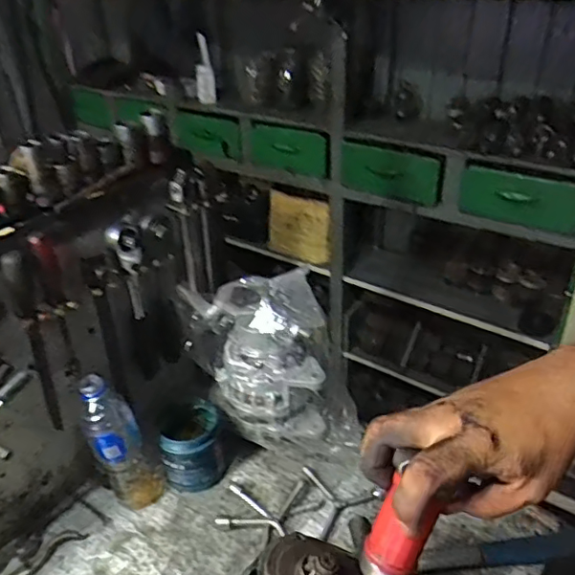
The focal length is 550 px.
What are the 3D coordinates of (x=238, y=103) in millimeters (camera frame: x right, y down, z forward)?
(-148, -560, 1685)

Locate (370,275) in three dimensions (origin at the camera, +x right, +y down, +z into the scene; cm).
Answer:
(26.7, -3.9, 174.9)

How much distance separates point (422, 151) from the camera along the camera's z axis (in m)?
1.30

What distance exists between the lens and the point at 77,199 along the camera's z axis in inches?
25.44

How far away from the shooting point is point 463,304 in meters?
1.51

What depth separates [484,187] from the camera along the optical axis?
48.07 inches

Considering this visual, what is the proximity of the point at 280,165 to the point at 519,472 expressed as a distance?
1330 millimetres

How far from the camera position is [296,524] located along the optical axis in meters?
0.73

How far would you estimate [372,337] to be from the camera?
177.5 cm

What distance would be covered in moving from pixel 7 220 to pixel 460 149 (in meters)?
1.05

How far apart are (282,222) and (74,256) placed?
108.2 cm

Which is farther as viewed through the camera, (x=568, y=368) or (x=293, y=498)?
(x=293, y=498)

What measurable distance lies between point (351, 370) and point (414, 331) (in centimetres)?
25.0

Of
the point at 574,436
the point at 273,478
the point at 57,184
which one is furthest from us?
the point at 273,478

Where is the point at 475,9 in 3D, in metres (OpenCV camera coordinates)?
(0.398, -0.587, 1.159)

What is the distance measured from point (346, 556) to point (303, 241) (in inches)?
49.14

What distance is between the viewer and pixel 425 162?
128.3cm

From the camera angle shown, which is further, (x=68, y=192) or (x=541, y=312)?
(x=541, y=312)

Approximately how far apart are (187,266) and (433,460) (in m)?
0.54

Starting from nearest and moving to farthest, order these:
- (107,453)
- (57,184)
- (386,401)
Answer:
(57,184)
(107,453)
(386,401)

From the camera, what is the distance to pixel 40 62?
6.753 ft

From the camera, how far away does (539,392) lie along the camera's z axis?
0.36 m
